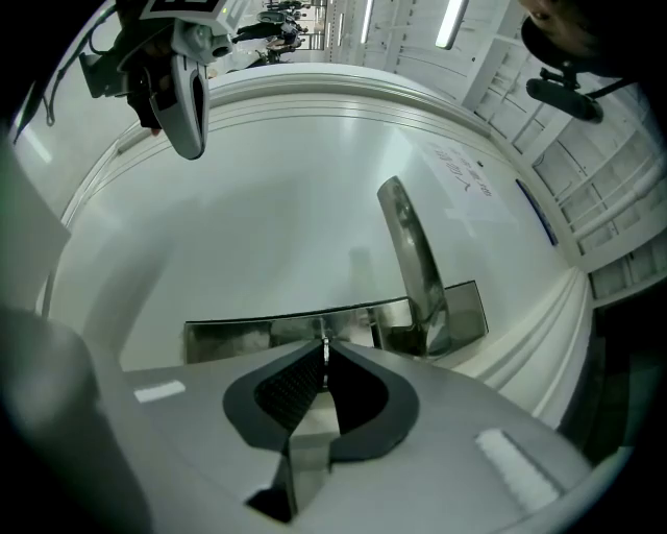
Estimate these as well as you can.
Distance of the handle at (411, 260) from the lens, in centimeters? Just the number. 9.6
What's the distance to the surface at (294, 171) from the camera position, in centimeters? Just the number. 20.7
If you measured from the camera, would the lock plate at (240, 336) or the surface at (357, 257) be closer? lock plate at (240, 336)
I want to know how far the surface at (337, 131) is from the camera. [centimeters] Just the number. 26.7
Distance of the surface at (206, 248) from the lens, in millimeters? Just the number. 151
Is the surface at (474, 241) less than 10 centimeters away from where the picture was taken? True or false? false
